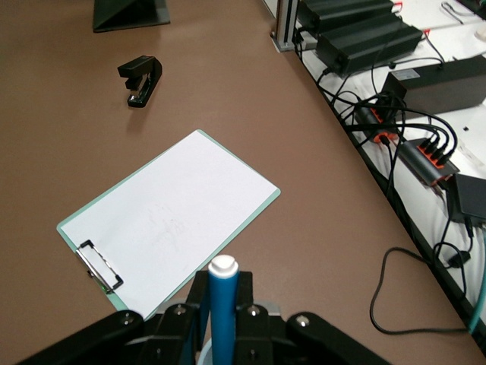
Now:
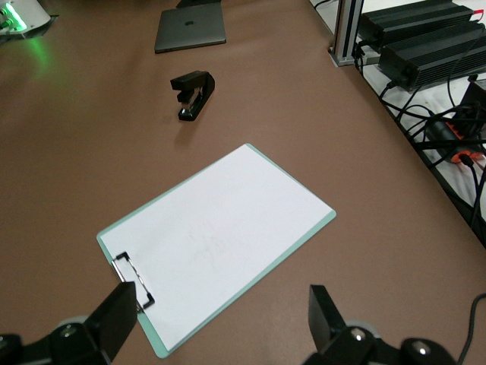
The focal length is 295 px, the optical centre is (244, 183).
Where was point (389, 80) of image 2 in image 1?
[325, 66]
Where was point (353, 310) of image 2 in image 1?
[295, 271]
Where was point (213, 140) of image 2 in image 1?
[165, 126]
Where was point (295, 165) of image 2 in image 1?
[243, 149]
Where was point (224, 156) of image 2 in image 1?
[177, 142]
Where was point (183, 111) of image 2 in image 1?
[132, 97]
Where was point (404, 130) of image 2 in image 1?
[337, 114]
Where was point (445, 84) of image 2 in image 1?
[370, 71]
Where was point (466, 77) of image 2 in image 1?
[387, 66]
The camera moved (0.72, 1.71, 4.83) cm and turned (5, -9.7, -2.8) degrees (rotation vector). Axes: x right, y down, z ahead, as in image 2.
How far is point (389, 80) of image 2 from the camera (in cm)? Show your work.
Match in image 1: (325, 66)
Lens distortion: small
Without the rotation = (325, 66) rotated by (-5, 9.7, 2.8) degrees = (384, 94)
Parallax in y = 94 - 80 = 14 px
Pixels from centre = 94 - 183 = -89 px
Depth = (focal length * move down - pixels from centre * move ahead) / parallax = (295 * 1.71 - (-89) * 4.83) / 14 = (504.45 - (-429.87)) / 14 = 934.32 / 14 = 66.7 cm
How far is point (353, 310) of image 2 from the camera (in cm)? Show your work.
Match in image 1: (295, 271)
Lens distortion: small
Without the rotation = (295, 271) rotated by (-5, 9.7, 2.8) degrees = (346, 309)
Parallax in x = 346 - 353 = -7 px, too small to triangulate
Estimated depth ~ 35.6 cm
